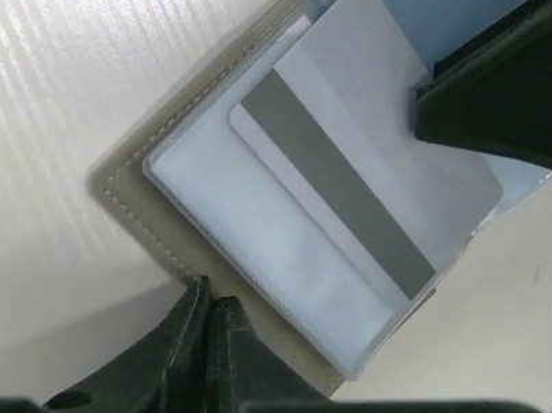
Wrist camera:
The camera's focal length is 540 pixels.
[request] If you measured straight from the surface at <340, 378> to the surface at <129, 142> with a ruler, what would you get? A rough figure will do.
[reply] Estimated: 10 cm.
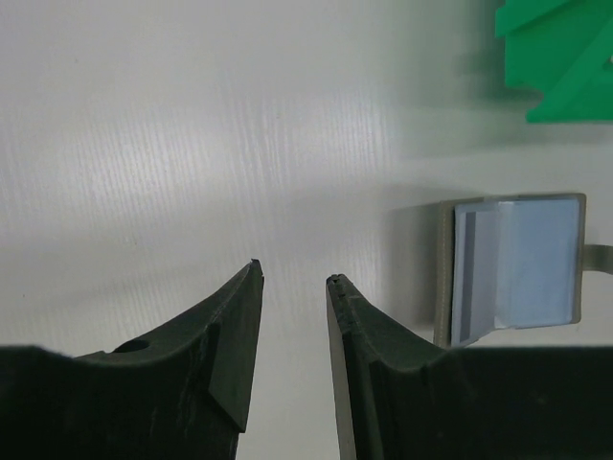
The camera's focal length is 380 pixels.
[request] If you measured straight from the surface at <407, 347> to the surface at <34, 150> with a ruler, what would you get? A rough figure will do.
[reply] Estimated: 24 cm.
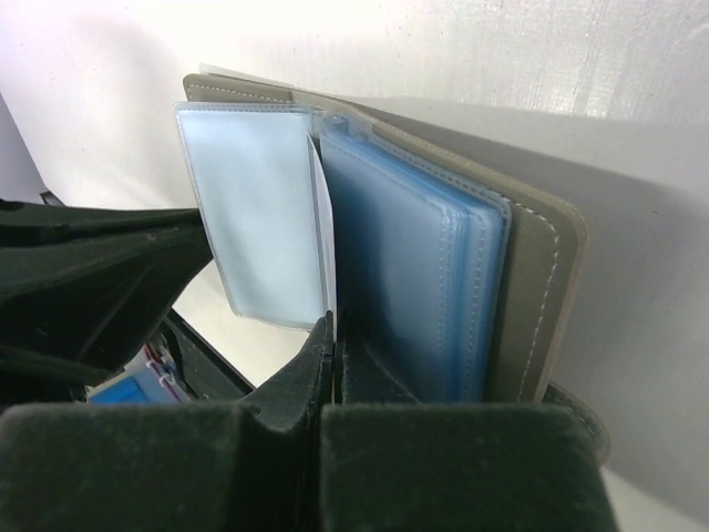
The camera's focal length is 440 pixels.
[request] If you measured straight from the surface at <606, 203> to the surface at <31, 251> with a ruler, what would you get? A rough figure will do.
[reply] Estimated: 17 cm.
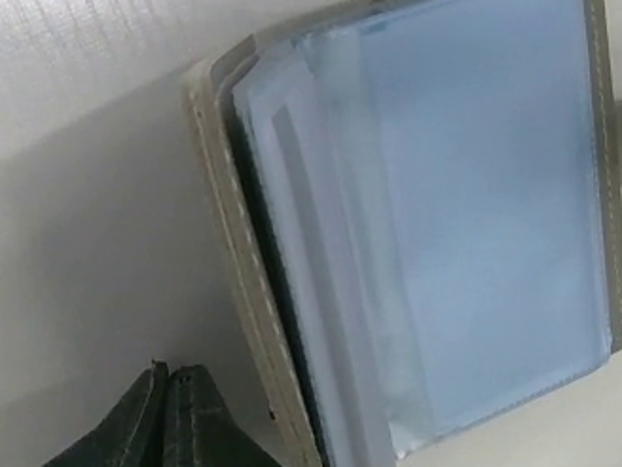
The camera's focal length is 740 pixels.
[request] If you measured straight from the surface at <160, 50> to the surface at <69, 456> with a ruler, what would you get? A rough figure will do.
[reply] Estimated: 8 cm.
